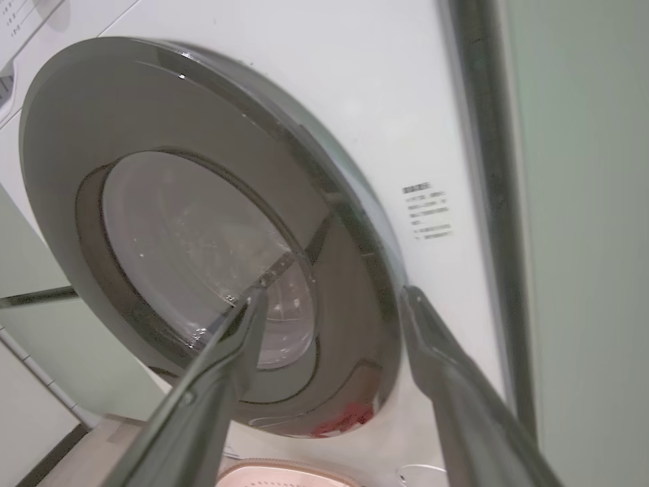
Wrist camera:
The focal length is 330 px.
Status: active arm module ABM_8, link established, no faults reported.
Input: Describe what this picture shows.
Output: A gripper's two fingers reach toward a white front-loading washing machine with a round dark-rimmed door, with pale green panels on either side and part of a pinkish object on the floor below.
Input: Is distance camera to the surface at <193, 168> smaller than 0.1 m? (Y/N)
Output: N.
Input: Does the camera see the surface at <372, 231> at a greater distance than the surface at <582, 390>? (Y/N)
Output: N.
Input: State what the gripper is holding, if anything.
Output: The gripper doesn't appear to be holding anything, as there is nothing visible gripped between its open fingers.
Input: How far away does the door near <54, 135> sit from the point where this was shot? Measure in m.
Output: The camera is separated from the door near <54, 135> by 0.336 m.
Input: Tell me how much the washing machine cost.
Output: I can't tell what it cost from a photo.
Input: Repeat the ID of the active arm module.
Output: ABM_8
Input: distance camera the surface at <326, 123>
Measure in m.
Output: In camera coordinates, the surface at <326, 123> has a depth of 0.257 m.
